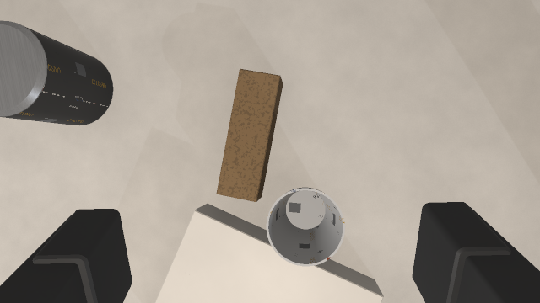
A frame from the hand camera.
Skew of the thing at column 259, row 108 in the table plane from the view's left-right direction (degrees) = 79
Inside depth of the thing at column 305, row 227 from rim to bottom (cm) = 8.8
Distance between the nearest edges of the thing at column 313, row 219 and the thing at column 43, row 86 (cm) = 19.6
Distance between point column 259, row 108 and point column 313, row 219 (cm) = 12.1
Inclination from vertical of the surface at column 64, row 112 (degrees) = 0
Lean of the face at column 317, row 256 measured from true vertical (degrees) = 4
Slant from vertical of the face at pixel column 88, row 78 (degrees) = 0
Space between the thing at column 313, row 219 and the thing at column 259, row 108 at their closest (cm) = 2.0
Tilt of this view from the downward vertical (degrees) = 5
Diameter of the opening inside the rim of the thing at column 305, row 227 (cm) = 5.5
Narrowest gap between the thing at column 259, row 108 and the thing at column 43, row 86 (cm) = 13.2
